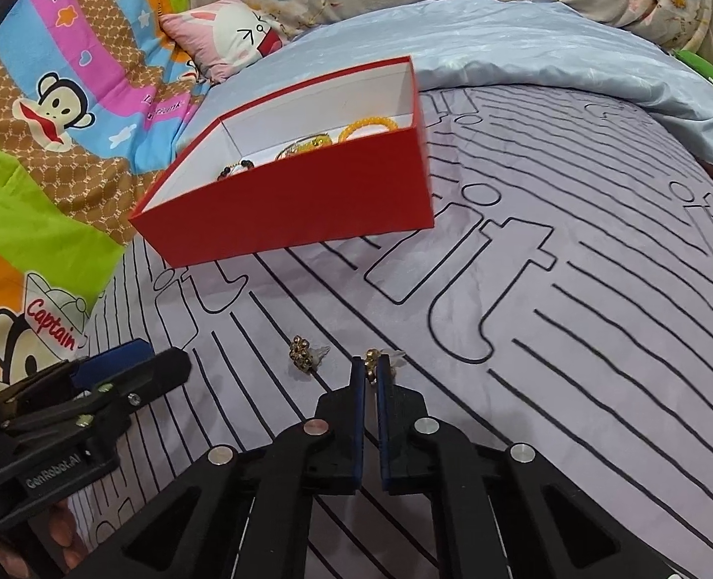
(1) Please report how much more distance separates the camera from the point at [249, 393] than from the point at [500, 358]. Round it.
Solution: Approx. 3cm
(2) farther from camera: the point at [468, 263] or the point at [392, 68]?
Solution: The point at [392, 68]
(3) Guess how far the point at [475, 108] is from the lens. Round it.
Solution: Approx. 25cm
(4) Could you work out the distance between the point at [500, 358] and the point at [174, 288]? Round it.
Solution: Approx. 24cm
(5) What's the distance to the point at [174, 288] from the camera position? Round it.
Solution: Approx. 23cm
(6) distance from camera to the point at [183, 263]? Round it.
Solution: Approx. 24cm
